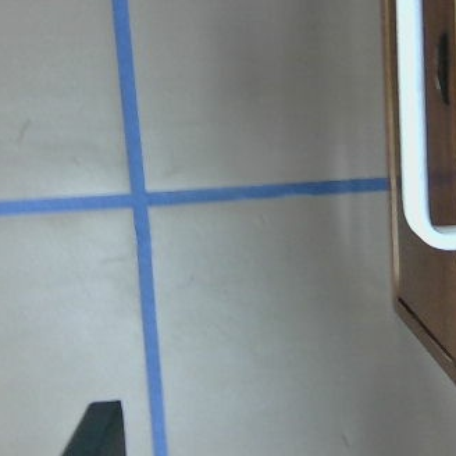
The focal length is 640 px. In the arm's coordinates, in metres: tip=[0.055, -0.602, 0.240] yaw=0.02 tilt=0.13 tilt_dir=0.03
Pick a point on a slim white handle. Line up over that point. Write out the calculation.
Slim white handle: pixel (416, 67)
Where the gripper would land: (240, 231)
Error right in the picture ≈ 0.075 m
Error up in the picture ≈ 0.093 m
Picture right, in the arm's axes = (cos(yaw), sin(yaw)) = (cos(0.02), sin(0.02)) = (1.000, 0.020)
Picture up, in the arm's axes = (-sin(yaw), cos(yaw)) = (-0.020, 1.000)
Move = error right * picture right + error up * picture up = 0.075 * (1.000, 0.020) + 0.093 * (-0.020, 1.000) = (0.073, 0.095) m
Target = tip + move = (0.055, -0.602) + (0.073, 0.095) = (0.128, -0.507) m
Distance to move = sqrt(0.073^2 + 0.095^2) = 0.120 m
Lined up to begin with (within 0.02 m)? 0.120 >= 0.02, so no
